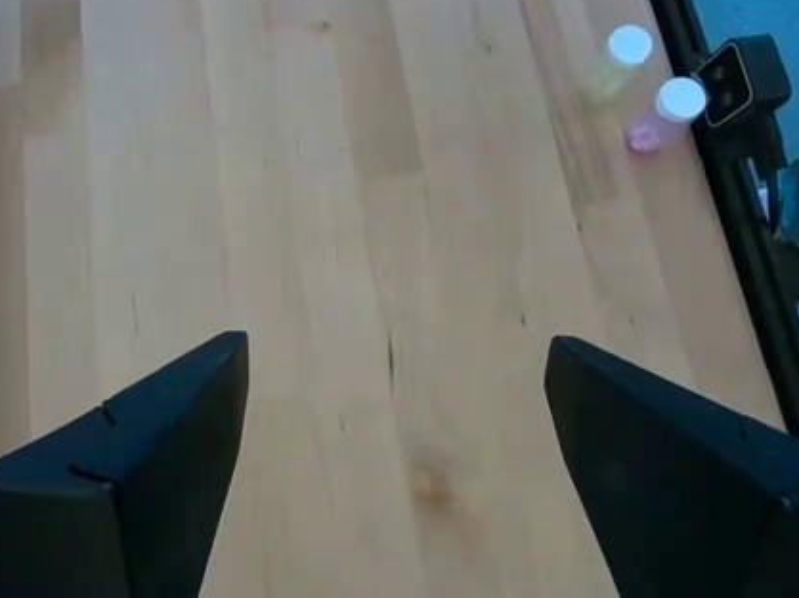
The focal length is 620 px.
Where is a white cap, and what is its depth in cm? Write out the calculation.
Pixel: (679, 94)
Opposite edges: (656, 100), (706, 100)
Size in pixels = 706 − 656 = 50 px
Real size ≈ 2.9 cm
Depth = focal length × real size / size in pixels = 620 × 2.9 / 50 = 36.0 cm
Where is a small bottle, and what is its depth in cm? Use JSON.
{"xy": [658, 127], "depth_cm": 40.9}
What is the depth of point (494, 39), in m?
0.453
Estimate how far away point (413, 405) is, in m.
0.393
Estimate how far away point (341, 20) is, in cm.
46.3
